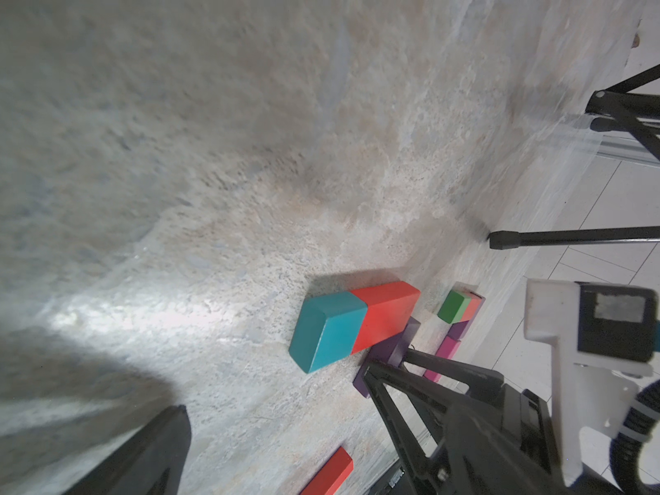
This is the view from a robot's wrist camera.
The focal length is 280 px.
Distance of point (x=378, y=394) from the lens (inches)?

7.4 in

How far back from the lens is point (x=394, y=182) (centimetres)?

13.2 cm

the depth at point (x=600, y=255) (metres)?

0.641 m

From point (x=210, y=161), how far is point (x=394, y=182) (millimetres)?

87 mm

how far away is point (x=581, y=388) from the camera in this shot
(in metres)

0.151 m

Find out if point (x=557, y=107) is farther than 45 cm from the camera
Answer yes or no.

no

